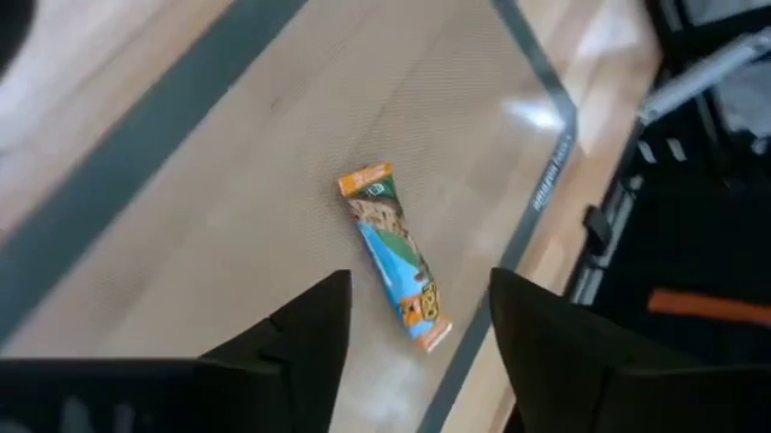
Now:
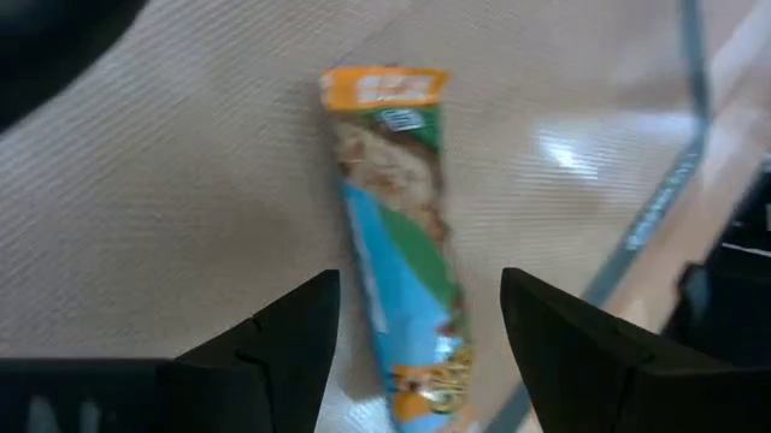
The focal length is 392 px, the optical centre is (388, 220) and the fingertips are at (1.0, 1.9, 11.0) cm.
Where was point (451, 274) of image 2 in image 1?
[415, 250]
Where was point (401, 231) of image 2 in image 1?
[388, 237]
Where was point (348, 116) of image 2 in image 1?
[353, 195]
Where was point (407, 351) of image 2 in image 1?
[404, 292]
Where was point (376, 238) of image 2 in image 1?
[376, 243]
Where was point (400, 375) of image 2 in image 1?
[404, 304]
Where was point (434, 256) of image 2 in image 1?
[406, 245]
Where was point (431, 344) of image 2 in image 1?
[414, 285]
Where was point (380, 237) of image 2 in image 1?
[378, 242]
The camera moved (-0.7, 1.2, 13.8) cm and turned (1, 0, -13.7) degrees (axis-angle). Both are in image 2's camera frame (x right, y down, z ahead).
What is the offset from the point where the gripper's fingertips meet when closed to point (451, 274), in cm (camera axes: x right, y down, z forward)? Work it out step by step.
In image 1: (415, 250)
Lens distortion: small
Without the rotation = (415, 250) rotated by (-1, 0, 13.7) degrees = (406, 262)
Parallax in x = 406 - 451 = -45 px
Pixels from centre = 406 - 388 = 18 px
Depth = (focal length * move right - pixels from centre * move ahead) / parallax = (392 * (-0.7) - 18 * 13.8) / (-45) = (-274.4 - 248.4) / (-45) = -522.8 / (-45) = 11.6 cm
Right of the camera = (x - centre x) * depth / focal length = (451 - 388) * 11.6 / 392 = 1.9 cm
Down from the camera = (y - centre y) * depth / focal length = (274 - 220) * 11.6 / 392 = 1.6 cm
Offset = (right, down, depth) - fingertips = (1.9, 1.6, 11.6) - (1.0, 1.9, 11.0) = (0.9, -0.3, 0.6) cm
Would the fingertips close on that exact spot? maybe
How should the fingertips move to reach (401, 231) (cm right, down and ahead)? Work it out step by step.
In image 1: (388, 237)
Lens distortion: small, but the parallax is too slight for a reliable depth
Depth by eye ~ 11.1 cm
Right of the camera = (x - centre x) * depth / focal length = (401 - 388) * 11.1 / 392 = 0.4 cm
Down from the camera = (y - centre y) * depth / focal length = (231 - 220) * 11.1 / 392 = 0.3 cm
Offset = (right, down, depth) - fingertips = (0.4, 0.3, 11.1) - (1.0, 1.9, 11.0) = (-0.6, -1.6, 0.1) cm
Would the fingertips close on that exact spot? maybe
